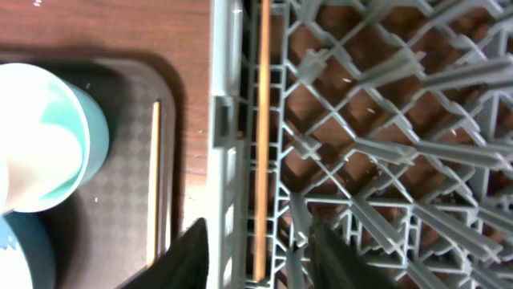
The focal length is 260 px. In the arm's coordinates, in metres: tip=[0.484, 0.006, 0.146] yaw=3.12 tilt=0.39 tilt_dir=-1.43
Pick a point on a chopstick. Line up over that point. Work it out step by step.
Chopstick: at (260, 120)
Where the gripper would land: (265, 177)
Offset right in the picture ≈ -0.004 m
Offset up in the picture ≈ 0.048 m
Picture right, in the arm's axes = (cos(yaw), sin(yaw)) = (cos(3.12), sin(3.12)) = (-1.000, 0.022)
Picture up, in the arm's axes = (-sin(yaw), cos(yaw)) = (-0.022, -1.000)
Move = offset right × picture right + offset up × picture up = -0.004 × (-1.000, 0.022) + 0.048 × (-0.022, -1.000) = (0.003, -0.048) m
Goal = tip + move = (0.484, 0.006) + (0.003, -0.048) = (0.487, -0.042) m
Length of the move = √(0.003² + (-0.048)²) = 0.048 m
Lined up already (within 0.02 m)? 0.048 ≥ 0.02, so no
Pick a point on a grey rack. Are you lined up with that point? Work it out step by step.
Grey rack: at (228, 185)
Where the gripper would land: (265, 177)
Offset right in the picture ≈ -0.021 m
Offset up in the picture ≈ 0.005 m (as if seen from straight overhead; perspective puts the point's pixel below the landing spot)
Picture right, in the arm's axes = (cos(yaw), sin(yaw)) = (cos(3.12), sin(3.12)) = (-1.000, 0.022)
Picture up, in the arm's axes = (-sin(yaw), cos(yaw)) = (-0.022, -1.000)
Move = offset right × picture right + offset up × picture up = -0.021 × (-1.000, 0.022) + 0.005 × (-0.022, -1.000) = (0.021, -0.005) m
Goal = tip + move = (0.484, 0.006) + (0.021, -0.005) = (0.505, 0.001) m
Length of the move = √(0.021² + (-0.005)²) = 0.022 m
Lined up (within 0.02 m)? 0.022 ≥ 0.02, so no
